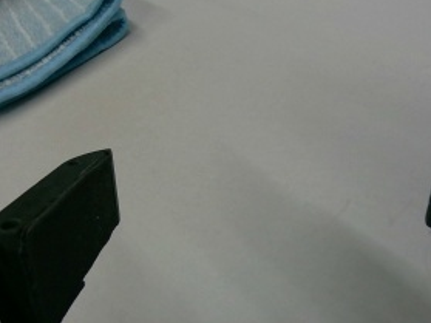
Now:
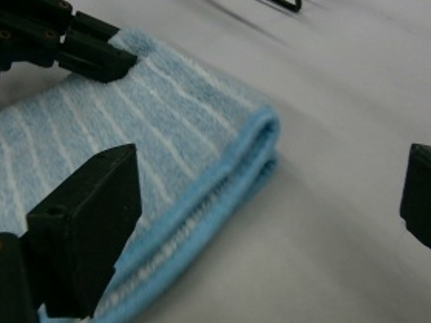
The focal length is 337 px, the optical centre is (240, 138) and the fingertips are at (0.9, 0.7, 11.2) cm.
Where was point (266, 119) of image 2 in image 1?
out of view
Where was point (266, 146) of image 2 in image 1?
[112, 5]
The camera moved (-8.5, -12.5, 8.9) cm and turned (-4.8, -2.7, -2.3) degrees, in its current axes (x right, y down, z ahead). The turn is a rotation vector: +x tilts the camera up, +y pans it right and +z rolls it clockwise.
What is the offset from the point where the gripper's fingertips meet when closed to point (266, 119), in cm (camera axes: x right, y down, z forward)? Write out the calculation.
Match in image 1: out of view, so can't triangulate
Depth by eye ≈ 15.4 cm
Right of the camera = (x − centre x) × depth ÷ focal length = (266 − 240) × 15.4 ÷ 337 = 1.2 cm
Down from the camera = (y − centre y) × depth ÷ focal length = (119 − 138) × 15.4 ÷ 337 = -0.9 cm
Offset = (right, down, depth) − fingertips = (1.2, -0.9, 15.4) − (0.9, 0.7, 11.2) = (0.3, -1.6, 4.2) cm
Would closing now pinch that exact spot? no
